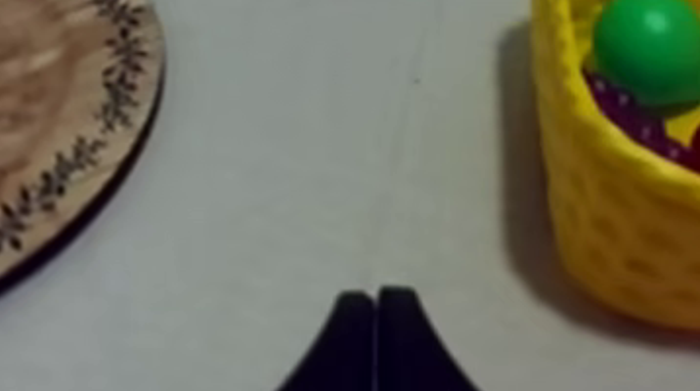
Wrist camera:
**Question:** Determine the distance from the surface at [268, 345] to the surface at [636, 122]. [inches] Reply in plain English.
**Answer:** The segment joining the surface at [268, 345] and the surface at [636, 122] has a length of 7.0 inches.

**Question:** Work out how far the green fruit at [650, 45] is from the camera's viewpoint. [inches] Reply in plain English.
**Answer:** From where the picture was taken, the green fruit at [650, 45] is about 13.9 inches away.

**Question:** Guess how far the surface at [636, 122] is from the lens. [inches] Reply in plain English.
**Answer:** The surface at [636, 122] is at a depth of 12.2 inches.

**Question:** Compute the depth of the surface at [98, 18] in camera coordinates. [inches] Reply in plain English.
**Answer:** The distance from the camera to the surface at [98, 18] is 15.3 inches.

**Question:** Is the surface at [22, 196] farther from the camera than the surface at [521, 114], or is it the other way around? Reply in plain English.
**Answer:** Given the surface at [22, 196] and the surface at [521, 114], the farther one from the lens is the surface at [521, 114].

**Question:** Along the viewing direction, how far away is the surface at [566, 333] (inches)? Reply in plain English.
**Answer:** The z-distance from the camera to the surface at [566, 333] is 12.0 inches.

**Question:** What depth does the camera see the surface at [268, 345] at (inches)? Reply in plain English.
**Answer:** Relative to the camera, the surface at [268, 345] sits at a depth of 11.4 inches.

